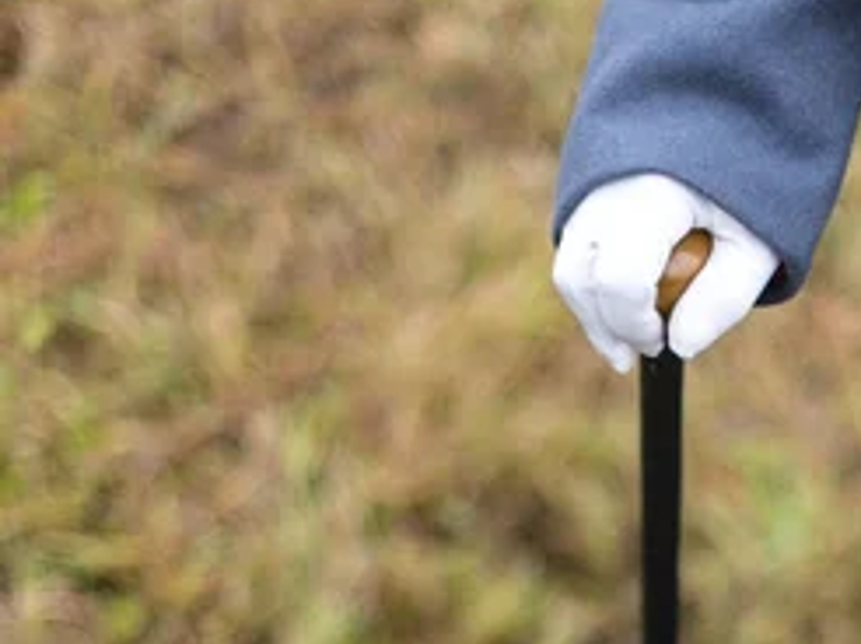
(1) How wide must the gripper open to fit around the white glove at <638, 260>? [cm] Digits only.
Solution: 9
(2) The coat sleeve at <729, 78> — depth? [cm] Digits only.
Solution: 145
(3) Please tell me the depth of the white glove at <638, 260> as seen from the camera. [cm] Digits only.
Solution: 146
